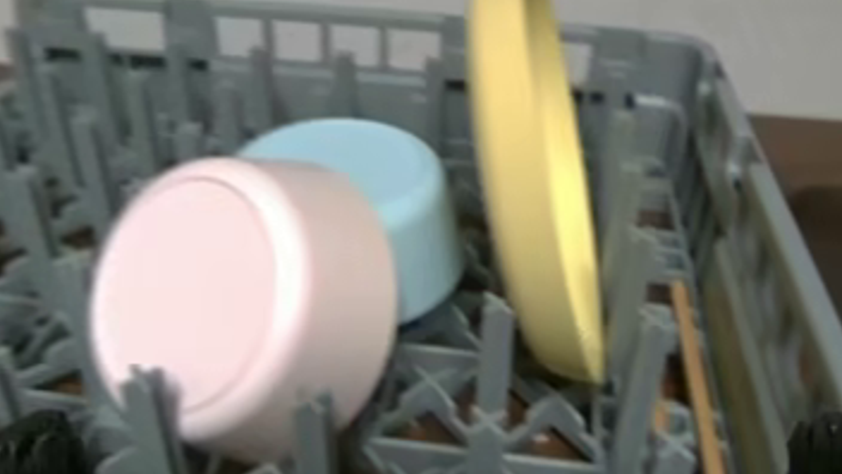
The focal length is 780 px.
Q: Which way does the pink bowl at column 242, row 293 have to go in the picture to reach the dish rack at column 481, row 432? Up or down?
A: down
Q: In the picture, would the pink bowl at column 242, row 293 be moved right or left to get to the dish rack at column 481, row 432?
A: right
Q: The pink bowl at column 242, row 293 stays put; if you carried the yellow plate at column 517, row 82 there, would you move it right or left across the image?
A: left
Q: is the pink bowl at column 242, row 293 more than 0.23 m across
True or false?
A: False
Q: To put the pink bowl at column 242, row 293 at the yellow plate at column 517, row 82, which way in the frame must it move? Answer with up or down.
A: up
